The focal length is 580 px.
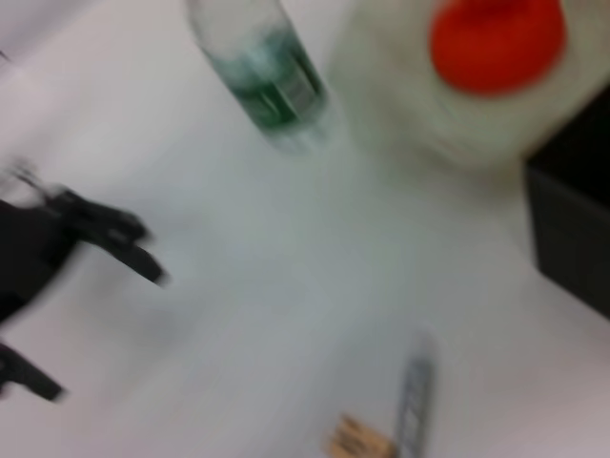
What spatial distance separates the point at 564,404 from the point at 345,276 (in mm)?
145

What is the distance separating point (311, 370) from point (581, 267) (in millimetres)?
162

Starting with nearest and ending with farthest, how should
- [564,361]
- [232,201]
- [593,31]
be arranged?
1. [564,361]
2. [593,31]
3. [232,201]

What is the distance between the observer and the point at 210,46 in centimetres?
35.9

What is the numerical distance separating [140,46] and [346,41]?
0.32m

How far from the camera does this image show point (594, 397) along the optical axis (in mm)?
280

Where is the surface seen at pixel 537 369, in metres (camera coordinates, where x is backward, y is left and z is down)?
(-0.297, -0.115, 0.071)

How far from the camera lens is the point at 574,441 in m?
0.27

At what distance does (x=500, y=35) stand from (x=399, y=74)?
8.2 cm

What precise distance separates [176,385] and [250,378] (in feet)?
0.18

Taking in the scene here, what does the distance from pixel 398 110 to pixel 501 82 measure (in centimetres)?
7.1

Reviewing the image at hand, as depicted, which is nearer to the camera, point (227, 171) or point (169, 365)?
point (169, 365)

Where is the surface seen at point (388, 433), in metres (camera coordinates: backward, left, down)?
(-0.310, -0.041, 0.108)

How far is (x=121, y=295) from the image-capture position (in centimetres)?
44.2

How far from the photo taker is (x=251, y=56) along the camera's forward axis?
0.36 m

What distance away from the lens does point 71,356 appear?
430 mm

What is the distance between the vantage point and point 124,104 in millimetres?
584

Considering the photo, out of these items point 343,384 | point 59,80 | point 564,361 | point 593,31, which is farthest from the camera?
point 59,80

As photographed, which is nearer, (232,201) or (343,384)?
(343,384)

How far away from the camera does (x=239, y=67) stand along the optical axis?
36.5 centimetres

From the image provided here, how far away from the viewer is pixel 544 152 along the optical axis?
23.5cm

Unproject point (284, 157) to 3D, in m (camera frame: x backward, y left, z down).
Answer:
(-0.450, 0.021, -0.057)

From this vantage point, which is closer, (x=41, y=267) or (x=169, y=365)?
(x=41, y=267)
